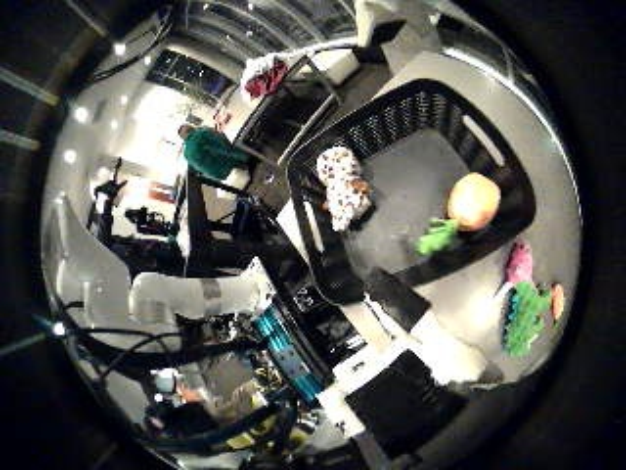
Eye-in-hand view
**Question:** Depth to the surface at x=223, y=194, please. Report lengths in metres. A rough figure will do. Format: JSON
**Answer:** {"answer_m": 1.83}

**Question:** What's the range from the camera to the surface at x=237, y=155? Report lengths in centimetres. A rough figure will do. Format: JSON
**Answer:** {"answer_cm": 174}

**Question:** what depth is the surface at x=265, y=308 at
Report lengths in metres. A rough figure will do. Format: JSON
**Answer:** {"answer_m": 0.37}

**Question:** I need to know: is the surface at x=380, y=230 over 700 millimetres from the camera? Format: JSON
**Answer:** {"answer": false}

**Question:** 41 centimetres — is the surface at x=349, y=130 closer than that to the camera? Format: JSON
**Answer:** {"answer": true}

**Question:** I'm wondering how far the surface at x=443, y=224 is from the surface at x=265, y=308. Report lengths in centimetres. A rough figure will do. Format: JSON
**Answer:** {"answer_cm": 46}

